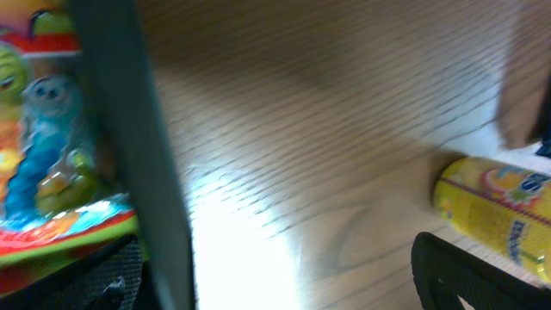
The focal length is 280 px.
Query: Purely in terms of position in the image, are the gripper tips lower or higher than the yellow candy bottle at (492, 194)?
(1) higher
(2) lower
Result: 2
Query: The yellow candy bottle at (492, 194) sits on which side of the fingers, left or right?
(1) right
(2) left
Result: 1
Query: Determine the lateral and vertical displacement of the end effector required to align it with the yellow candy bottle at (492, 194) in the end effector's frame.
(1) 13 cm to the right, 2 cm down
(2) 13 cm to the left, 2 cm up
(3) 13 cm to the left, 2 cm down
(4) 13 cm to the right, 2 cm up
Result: 1
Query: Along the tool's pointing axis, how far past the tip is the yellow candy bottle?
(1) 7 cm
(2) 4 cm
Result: 1
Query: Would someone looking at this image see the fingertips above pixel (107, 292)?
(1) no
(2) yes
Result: 2
